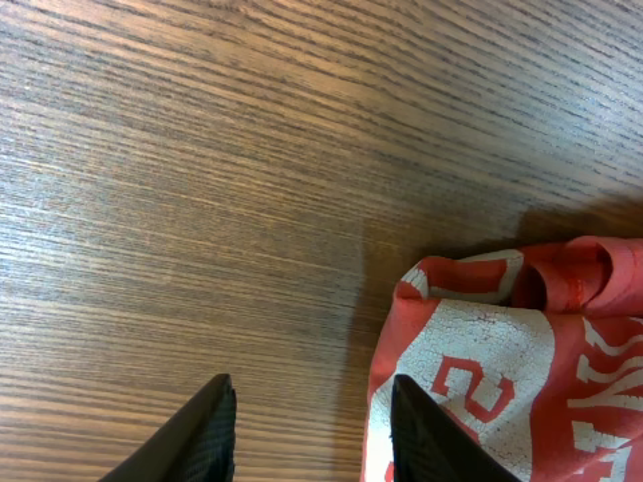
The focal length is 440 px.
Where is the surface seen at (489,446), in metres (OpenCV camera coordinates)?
(0.053, 0.065, 0.136)

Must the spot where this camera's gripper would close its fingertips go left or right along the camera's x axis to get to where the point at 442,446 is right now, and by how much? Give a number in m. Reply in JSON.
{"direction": "right", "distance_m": 0.020}

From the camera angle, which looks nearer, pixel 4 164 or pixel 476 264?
pixel 4 164

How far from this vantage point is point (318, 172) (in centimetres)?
13.5

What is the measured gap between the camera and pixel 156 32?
0.108 m

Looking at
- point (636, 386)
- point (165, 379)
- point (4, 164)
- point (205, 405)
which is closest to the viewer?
point (205, 405)

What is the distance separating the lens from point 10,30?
103 millimetres

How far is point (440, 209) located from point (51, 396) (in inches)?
6.38

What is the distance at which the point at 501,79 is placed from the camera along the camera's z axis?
0.424 ft

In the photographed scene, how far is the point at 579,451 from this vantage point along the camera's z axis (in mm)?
131

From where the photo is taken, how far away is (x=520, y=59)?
5.00 inches

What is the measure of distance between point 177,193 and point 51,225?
3.9 centimetres

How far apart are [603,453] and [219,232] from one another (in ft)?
0.452

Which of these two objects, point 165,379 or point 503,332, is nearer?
point 503,332

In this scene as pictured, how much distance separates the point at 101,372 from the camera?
0.534ft

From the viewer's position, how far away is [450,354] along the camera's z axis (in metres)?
0.135

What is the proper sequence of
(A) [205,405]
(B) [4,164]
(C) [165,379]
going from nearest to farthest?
(A) [205,405] → (B) [4,164] → (C) [165,379]

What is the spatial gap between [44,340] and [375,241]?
0.399ft

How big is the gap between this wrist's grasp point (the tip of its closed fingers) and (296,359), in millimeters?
82

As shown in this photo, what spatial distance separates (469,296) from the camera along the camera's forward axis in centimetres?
15.6

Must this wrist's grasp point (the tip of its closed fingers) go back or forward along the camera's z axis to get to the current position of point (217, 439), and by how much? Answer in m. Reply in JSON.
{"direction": "back", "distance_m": 0.017}

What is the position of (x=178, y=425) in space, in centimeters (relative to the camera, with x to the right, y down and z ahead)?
(-2.3, 3.0, 7.0)

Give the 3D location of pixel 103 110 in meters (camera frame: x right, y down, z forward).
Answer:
(-0.058, -0.035, 0.115)

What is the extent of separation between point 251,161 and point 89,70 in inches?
1.88

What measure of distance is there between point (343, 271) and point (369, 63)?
70 millimetres

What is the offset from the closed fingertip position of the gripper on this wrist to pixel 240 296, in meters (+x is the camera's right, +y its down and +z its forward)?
(-0.027, -0.014, 0.060)

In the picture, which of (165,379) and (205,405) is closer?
(205,405)
